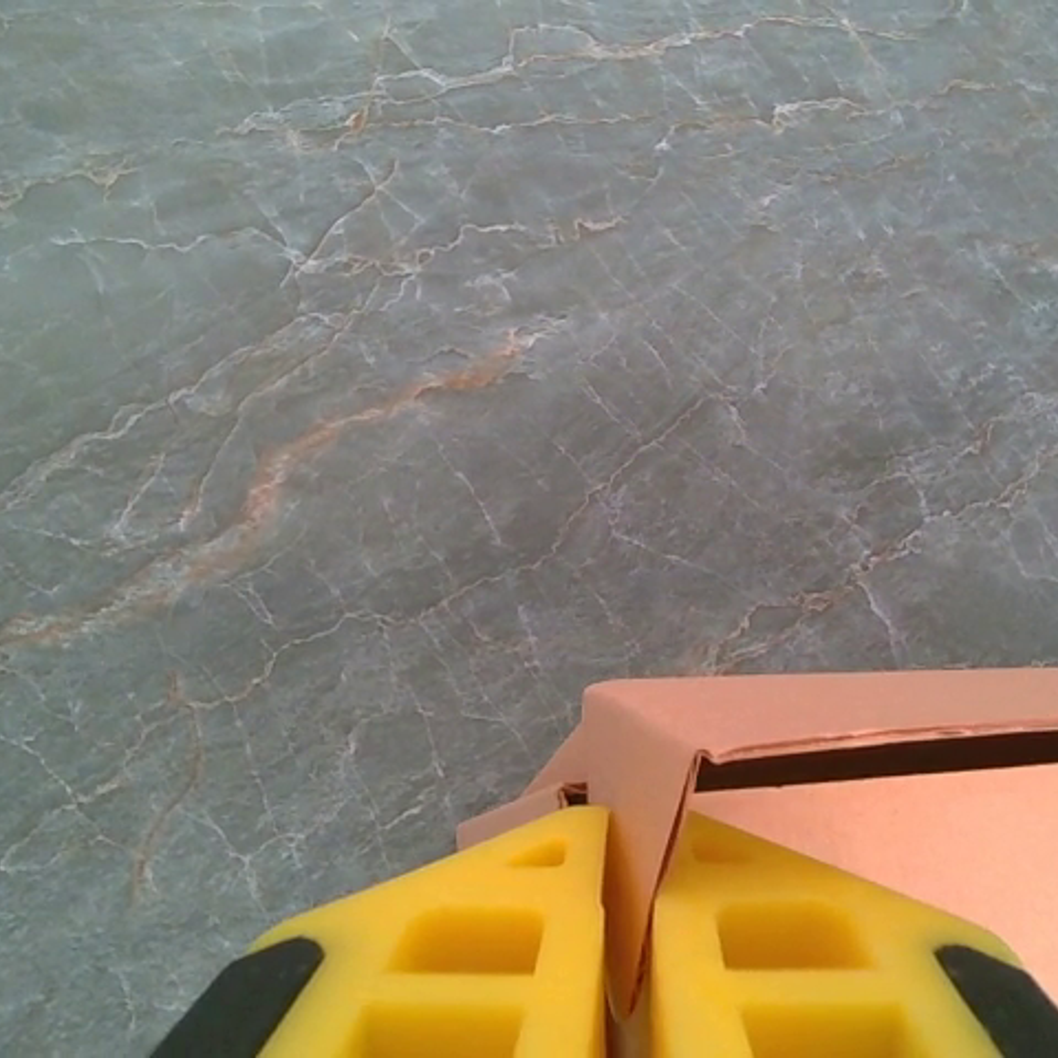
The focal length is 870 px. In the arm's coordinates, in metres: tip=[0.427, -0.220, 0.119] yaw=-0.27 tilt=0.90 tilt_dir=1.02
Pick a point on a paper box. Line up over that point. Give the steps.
Paper box: pixel (1023, 860)
Spot straight below the gripper: (626, 852)
Error right in the image ≈ 0.071 m
Error up in the image ≈ 0.000 m
Image right, in the arm's axes = (cos(yaw), sin(yaw)) = (cos(-0.27), sin(-0.27)) = (0.964, -0.267)
Image up, in the arm's axes = (-sin(yaw), cos(yaw)) = (0.267, 0.964)
Move = error right × image right + error up × image up = 0.071 × (0.964, -0.267) + 0.000 × (0.267, 0.964) = (0.068, -0.019) m
New position = tip + move = (0.427, -0.220) + (0.068, -0.019) = (0.495, -0.239) m
Distance to move = √(0.068² + (-0.019)²) = 0.071 m
Lined up to begin with (within 0.02 m)? 0.071 ≥ 0.02, so no
